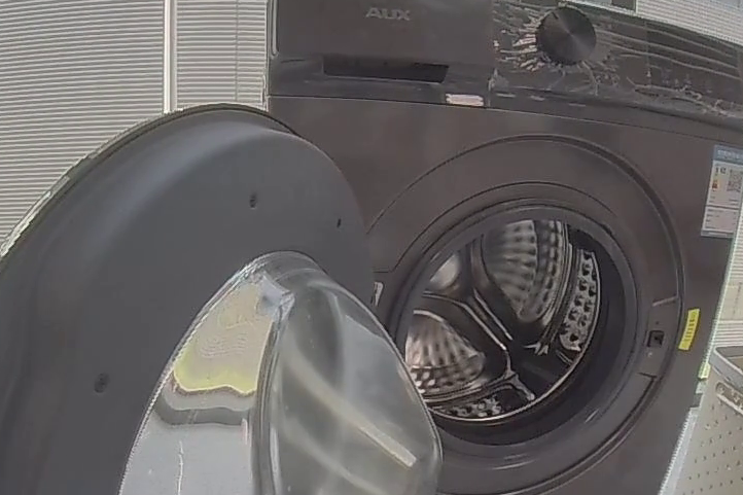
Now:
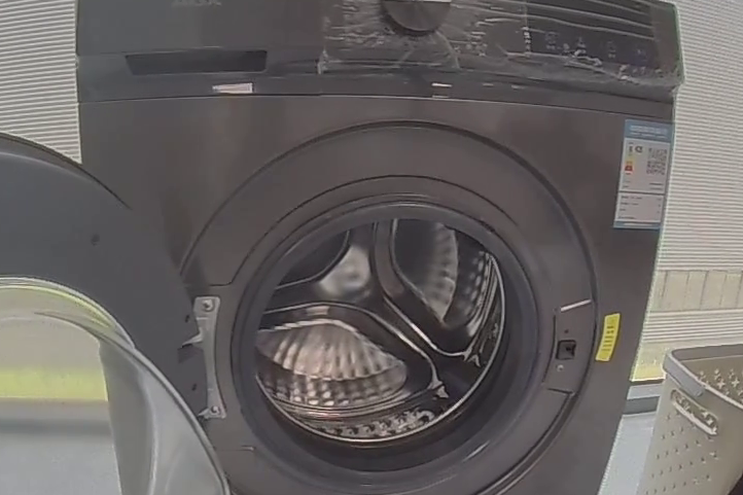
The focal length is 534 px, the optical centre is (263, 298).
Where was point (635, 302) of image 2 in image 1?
[711, 300]
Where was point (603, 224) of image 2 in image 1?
[692, 233]
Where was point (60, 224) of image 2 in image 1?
[321, 209]
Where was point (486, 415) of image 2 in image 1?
[587, 393]
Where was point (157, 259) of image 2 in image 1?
[362, 246]
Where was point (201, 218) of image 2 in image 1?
[374, 211]
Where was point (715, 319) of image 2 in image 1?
[738, 322]
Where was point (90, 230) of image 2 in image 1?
[334, 215]
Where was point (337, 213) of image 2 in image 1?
[488, 213]
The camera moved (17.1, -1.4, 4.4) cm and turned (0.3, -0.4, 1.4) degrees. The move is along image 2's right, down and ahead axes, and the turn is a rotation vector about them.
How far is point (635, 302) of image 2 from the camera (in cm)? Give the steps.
Match in image 1: (711, 300)
Lens distortion: too large to triangulate
Depth ~ 51.4 cm
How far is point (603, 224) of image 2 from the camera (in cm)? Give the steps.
Match in image 1: (692, 233)
Lens distortion: too large to triangulate
Depth ~ 48.7 cm
